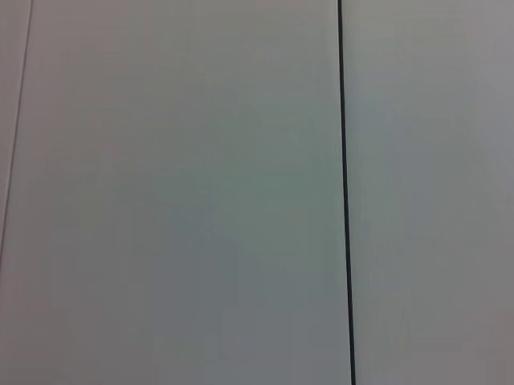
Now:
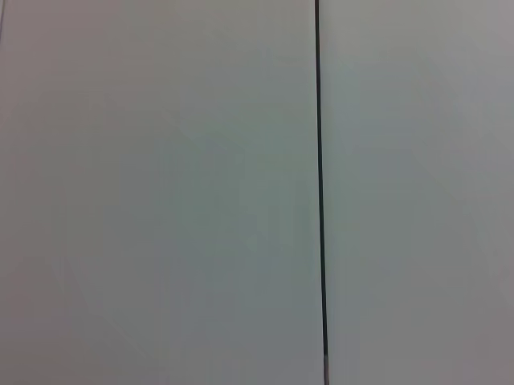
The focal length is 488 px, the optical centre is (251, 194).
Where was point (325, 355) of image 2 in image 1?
out of view
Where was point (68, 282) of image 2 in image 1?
[90, 316]
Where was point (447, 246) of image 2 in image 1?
[483, 284]
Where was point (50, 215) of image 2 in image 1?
[73, 247]
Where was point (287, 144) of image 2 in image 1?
[310, 174]
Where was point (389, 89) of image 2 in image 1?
[417, 116]
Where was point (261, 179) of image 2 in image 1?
[284, 210]
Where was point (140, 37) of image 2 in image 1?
[161, 66]
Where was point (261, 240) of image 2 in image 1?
[284, 275]
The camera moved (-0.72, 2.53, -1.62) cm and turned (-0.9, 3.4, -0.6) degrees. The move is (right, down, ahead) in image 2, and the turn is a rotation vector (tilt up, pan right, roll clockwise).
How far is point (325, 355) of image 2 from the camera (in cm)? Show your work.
In image 1: out of view, so can't triangulate
Estimated depth ≈ 47.4 cm
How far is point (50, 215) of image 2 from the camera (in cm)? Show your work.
In image 1: (73, 247)
Lens distortion: small
With the camera's turn undone = (73, 247) rotated by (0.9, -3.4, 0.6) degrees = (39, 238)
Parallax in y = 238 - 215 = 23 px
Pixels from centre = 238 - 194 = 44 px
Depth = (focal length * move down - pixels from centre * move ahead) / parallax = (488 * 2.53 - 44 * (-1.62)) / 23 = (1234.64 - (-71.28)) / 23 = 1305.92 / 23 = 56.8 cm
